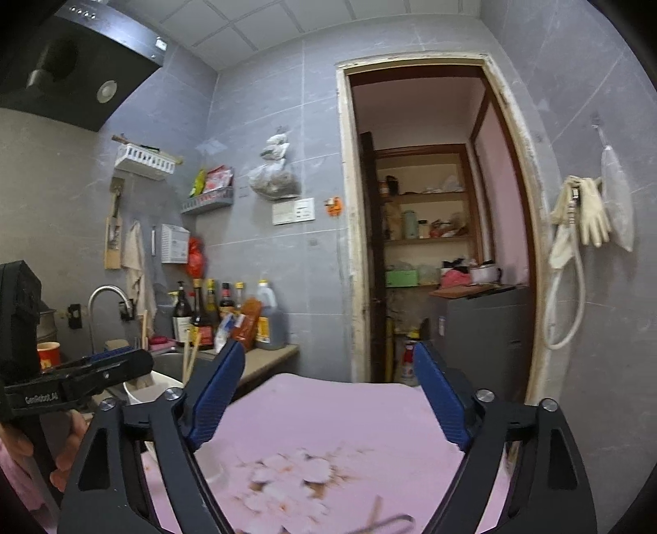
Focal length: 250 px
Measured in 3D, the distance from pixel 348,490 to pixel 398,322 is 1954 mm.
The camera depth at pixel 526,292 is 962 mm.
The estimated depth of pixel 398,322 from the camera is 2074 mm.
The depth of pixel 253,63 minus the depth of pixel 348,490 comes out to 809 mm.
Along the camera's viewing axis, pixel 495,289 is 1044 mm out.
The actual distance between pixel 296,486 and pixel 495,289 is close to 1211 mm.
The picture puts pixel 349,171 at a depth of 873 mm.
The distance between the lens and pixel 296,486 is 226 mm.
